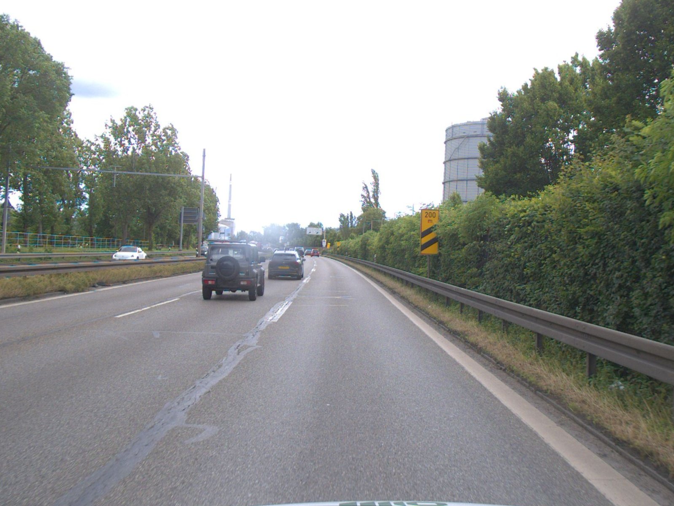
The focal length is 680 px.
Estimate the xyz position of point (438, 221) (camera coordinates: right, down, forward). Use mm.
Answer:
(3516, -1044, 23433)

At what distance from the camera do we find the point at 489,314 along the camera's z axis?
1431cm

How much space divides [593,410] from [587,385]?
3.54ft

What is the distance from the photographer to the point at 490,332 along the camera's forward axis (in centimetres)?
1208

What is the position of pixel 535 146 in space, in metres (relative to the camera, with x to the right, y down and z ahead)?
(8.24, -4.22, 28.01)

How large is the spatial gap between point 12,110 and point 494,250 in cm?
3913

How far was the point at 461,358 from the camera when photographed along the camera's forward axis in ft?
33.4

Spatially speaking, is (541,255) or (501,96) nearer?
(541,255)

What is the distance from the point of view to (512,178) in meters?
29.4

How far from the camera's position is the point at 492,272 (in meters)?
15.9

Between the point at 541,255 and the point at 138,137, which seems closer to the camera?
the point at 541,255

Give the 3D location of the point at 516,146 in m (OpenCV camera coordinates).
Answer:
(7.73, -4.35, 29.15)

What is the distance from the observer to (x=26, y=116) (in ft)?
143

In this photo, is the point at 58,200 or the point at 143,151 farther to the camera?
the point at 143,151

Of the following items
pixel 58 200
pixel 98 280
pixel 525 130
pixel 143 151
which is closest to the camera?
pixel 98 280

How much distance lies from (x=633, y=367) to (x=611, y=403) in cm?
40

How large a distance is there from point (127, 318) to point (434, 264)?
1183 centimetres

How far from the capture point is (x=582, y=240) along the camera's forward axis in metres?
9.99

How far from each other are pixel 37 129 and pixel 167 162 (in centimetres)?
3686

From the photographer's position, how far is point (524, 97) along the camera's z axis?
29.6 m

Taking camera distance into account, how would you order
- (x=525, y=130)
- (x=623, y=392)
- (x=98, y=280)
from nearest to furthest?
(x=623, y=392)
(x=98, y=280)
(x=525, y=130)

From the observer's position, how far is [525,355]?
30.6 ft

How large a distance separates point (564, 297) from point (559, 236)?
990 millimetres
